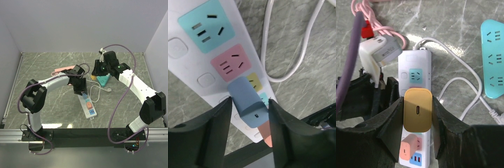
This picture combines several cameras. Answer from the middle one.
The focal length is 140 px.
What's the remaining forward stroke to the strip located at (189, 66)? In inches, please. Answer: 0.3 inches.
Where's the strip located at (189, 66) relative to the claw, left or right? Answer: Left.
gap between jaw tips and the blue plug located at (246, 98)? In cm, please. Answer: 1.1 centimetres.
